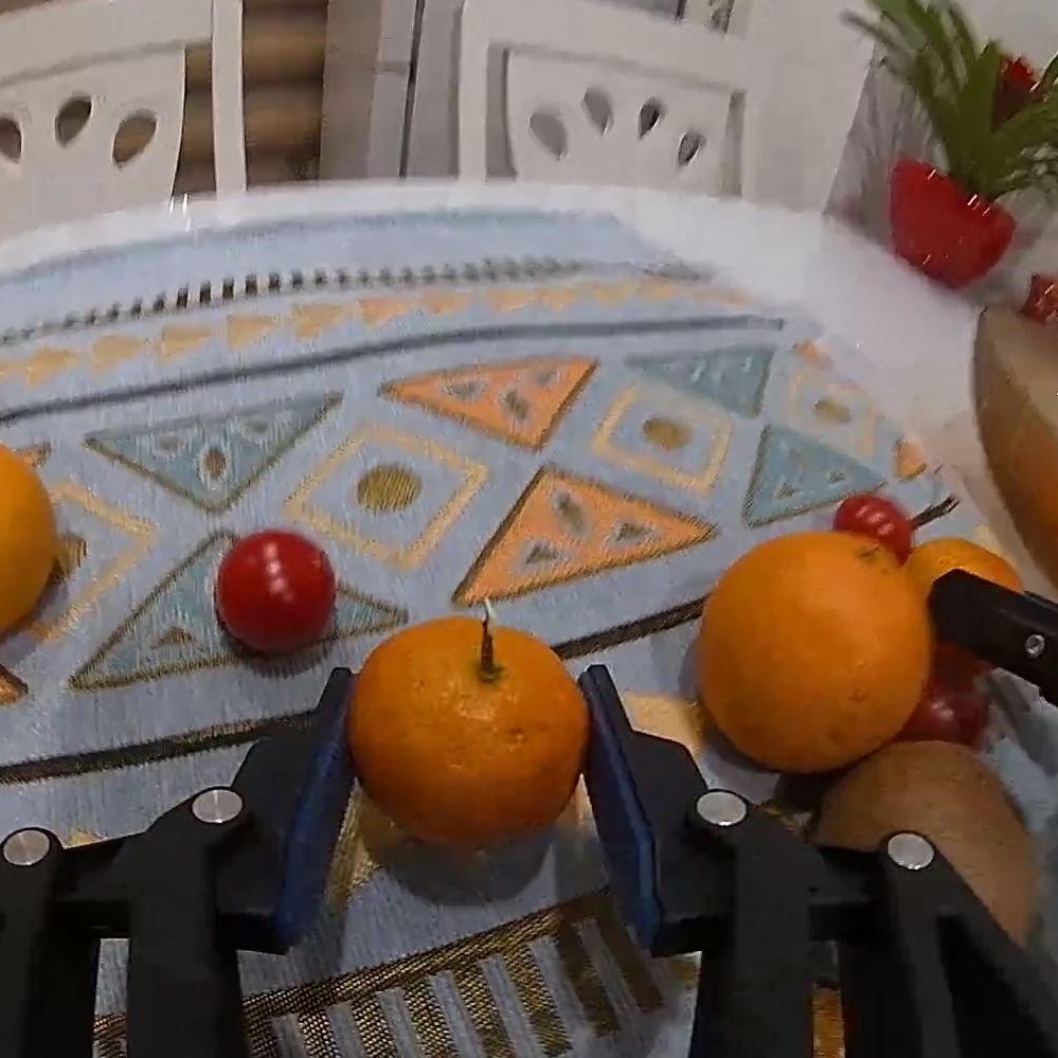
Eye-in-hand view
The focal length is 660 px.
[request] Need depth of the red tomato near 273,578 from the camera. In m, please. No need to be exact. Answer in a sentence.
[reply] In this image, the depth of the red tomato near 273,578 is roughly 0.14 m.
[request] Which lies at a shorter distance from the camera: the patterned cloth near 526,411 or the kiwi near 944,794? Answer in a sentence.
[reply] Between the kiwi near 944,794 and the patterned cloth near 526,411, the nearer to the camera turns out to be the kiwi.
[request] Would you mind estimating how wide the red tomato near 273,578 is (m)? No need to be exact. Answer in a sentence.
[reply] The width of the red tomato near 273,578 is 0.03 m.
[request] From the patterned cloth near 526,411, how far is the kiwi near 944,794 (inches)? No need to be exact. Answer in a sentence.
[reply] The Euclidean distance from the patterned cloth near 526,411 to the kiwi near 944,794 measures 7 in.
